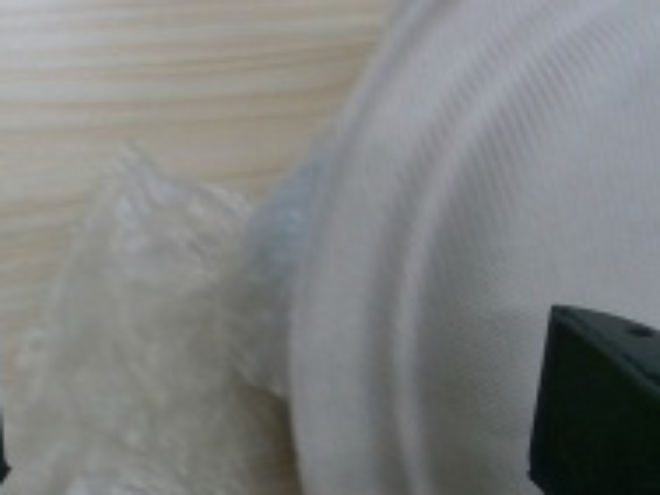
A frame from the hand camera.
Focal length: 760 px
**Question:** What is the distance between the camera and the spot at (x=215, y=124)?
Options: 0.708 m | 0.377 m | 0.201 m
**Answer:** 0.201 m

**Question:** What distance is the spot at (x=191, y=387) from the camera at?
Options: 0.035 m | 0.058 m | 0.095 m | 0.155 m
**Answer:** 0.155 m

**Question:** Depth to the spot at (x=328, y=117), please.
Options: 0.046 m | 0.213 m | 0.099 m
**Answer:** 0.213 m

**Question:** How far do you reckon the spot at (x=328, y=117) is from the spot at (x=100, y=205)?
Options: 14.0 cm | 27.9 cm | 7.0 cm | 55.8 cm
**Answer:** 7.0 cm

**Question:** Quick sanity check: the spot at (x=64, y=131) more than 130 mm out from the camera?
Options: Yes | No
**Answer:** Yes

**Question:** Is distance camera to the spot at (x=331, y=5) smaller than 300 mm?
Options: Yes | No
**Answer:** Yes

